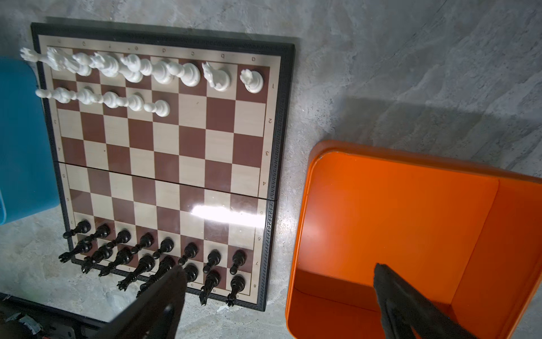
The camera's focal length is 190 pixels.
shallower of the spot at 245,42 and the spot at 140,136: the spot at 245,42
the spot at 163,158 depth: 21.7 centimeters
Distance (the spot at 124,48, the spot at 245,42): 12.9 centimeters
the spot at 397,245 camera range: 21.1 centimeters
the spot at 397,245 distance from the spot at 251,274: 17.1 centimeters
d(the spot at 163,158, the spot at 133,256): 14.3 centimeters
measured depth of the spot at 251,274: 23.3 centimeters
